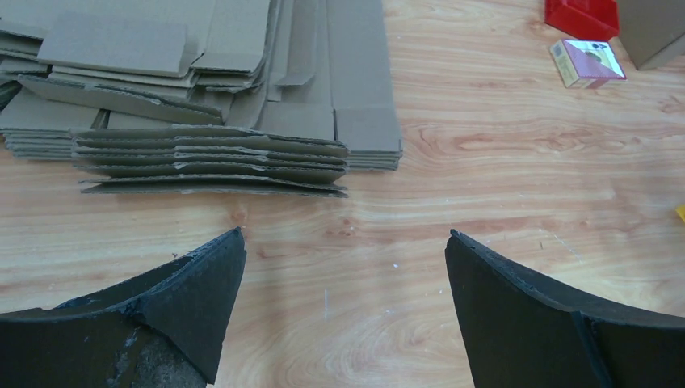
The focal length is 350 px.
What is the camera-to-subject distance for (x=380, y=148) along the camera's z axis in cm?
29.6

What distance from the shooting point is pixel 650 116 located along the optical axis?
0.492 meters

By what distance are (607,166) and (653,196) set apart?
72 millimetres

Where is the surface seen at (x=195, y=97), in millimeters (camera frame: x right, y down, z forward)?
(-116, -76, 264)

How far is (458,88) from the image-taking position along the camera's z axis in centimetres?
40.8

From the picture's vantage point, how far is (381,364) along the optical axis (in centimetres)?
27.7

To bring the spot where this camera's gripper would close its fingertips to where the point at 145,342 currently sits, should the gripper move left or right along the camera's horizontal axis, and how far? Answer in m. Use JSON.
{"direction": "left", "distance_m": 0.043}

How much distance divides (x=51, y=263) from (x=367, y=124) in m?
0.262

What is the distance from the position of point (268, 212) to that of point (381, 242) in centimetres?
10.3

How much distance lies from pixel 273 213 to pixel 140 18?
186 millimetres

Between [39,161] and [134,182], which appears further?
[39,161]

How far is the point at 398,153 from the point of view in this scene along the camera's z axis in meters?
0.300

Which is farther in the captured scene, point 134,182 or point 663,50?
point 663,50

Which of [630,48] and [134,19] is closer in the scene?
[134,19]

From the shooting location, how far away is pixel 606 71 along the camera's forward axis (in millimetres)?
466

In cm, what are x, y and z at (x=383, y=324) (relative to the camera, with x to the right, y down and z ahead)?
(2.8, 10.5, 28.9)

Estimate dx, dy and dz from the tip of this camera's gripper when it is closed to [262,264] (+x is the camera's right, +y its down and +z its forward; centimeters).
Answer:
(-6.7, 3.7, 13.0)

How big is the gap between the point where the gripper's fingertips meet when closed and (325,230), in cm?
15.6

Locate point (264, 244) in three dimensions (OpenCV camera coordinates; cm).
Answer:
(-6.9, 3.9, 28.6)

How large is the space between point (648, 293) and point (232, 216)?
441 millimetres

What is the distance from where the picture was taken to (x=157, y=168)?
0.223 metres

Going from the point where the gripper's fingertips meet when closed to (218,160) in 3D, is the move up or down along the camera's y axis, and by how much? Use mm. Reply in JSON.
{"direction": "up", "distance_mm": 42}

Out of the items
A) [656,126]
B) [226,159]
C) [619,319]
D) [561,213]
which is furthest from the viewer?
[656,126]

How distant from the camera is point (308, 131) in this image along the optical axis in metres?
0.297

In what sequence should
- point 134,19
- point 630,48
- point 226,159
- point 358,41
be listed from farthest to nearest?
point 630,48 > point 358,41 > point 134,19 > point 226,159

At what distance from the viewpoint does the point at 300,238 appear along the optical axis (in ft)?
0.970

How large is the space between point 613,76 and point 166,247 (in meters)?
0.573
